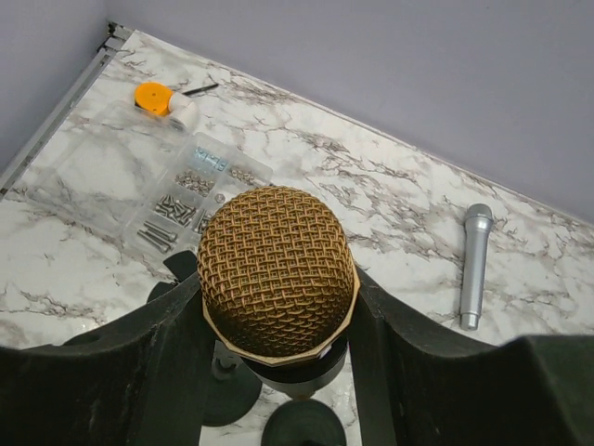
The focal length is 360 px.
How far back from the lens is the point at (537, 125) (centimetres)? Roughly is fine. 63
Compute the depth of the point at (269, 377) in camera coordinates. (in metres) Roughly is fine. 0.13
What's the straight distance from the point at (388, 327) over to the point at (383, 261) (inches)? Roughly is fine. 21
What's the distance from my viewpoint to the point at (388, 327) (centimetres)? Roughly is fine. 8
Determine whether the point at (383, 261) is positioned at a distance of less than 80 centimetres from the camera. Yes
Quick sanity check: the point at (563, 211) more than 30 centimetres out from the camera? Yes
